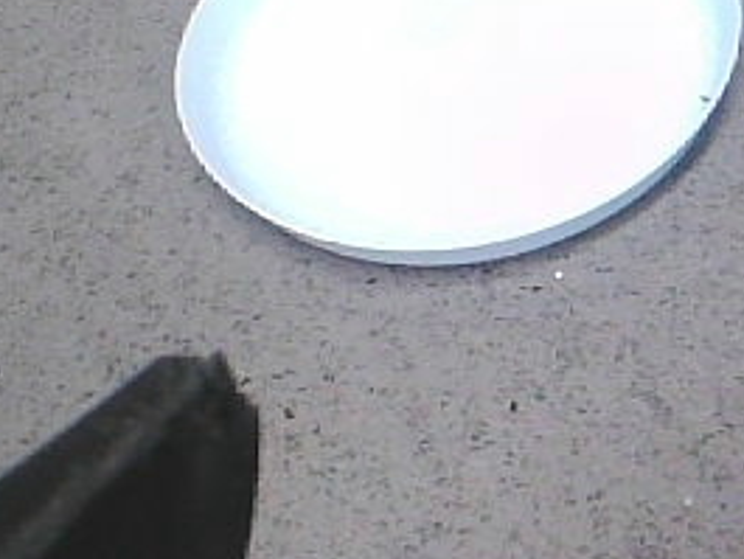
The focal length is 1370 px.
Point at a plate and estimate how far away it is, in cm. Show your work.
Pixel: (467, 51)
Edges: (178, 57), (734, 57)
Span in pixels = 734 - 178 = 556 px
Physical span ≈ 18.0 cm
Distance from the camera = focal length · physical span / span in pixels = 1370 · 18.0 / 556 = 44.4 cm
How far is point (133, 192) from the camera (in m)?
0.438
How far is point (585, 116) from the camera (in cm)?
43.2
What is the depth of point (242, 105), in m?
0.451
